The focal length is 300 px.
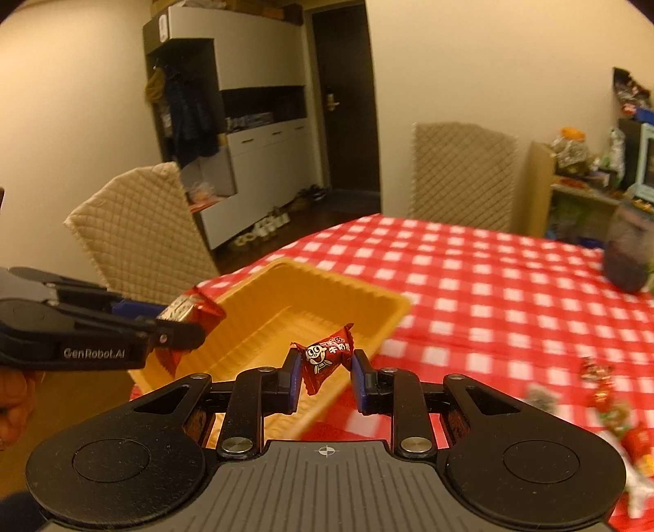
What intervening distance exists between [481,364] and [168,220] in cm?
95.4

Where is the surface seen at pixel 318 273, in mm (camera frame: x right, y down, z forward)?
(-11, -13, 409)

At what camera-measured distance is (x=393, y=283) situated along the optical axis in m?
0.49

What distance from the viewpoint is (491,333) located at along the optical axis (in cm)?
36.2

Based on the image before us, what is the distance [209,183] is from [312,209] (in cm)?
111.0

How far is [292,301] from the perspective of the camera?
1.487 feet

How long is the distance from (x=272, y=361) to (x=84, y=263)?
199.8 cm

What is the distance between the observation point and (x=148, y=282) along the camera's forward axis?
84.1 cm

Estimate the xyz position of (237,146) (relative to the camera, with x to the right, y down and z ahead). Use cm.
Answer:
(-70.2, -107.6, 217.7)

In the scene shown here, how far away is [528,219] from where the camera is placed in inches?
42.97

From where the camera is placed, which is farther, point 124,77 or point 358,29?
point 358,29

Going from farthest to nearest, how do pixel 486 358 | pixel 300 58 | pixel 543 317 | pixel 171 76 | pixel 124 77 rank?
pixel 300 58
pixel 171 76
pixel 124 77
pixel 543 317
pixel 486 358

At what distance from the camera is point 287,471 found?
50mm

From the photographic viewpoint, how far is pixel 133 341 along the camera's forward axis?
129 mm

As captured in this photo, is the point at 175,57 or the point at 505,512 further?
the point at 175,57

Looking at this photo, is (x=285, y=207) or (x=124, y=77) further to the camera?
(x=285, y=207)

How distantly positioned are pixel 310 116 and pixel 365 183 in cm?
94.6

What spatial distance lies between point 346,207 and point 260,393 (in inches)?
118.97

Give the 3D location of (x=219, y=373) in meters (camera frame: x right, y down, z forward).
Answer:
(-0.135, 0.115, 0.358)

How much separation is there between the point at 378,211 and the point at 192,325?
277.2cm

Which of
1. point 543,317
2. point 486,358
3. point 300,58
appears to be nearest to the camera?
point 486,358

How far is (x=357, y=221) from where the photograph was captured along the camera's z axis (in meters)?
0.71

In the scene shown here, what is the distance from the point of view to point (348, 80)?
2663 mm
